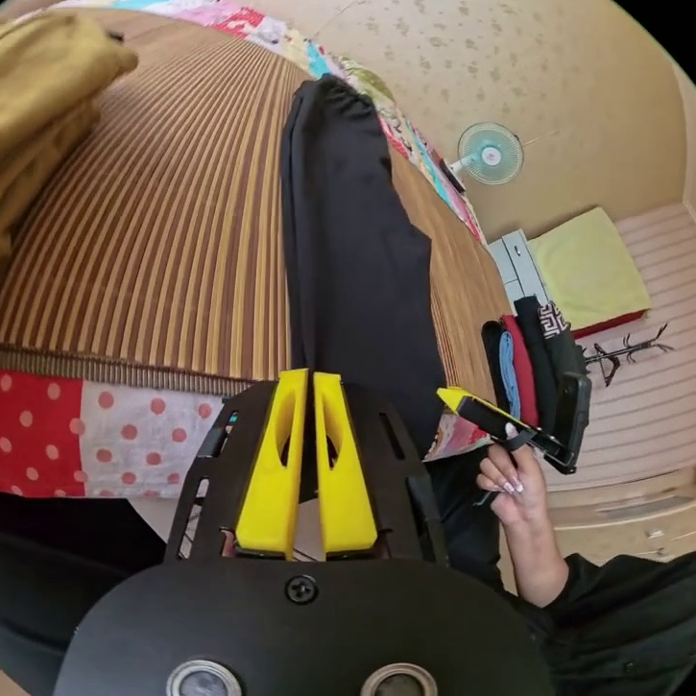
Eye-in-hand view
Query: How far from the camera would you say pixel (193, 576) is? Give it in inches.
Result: 1.5
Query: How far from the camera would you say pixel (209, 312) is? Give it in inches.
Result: 7.5
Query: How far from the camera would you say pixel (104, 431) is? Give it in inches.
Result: 4.7
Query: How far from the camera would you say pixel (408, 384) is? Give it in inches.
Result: 12.2
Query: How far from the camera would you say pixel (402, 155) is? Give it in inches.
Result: 34.6
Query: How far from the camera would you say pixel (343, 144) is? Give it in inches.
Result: 16.6
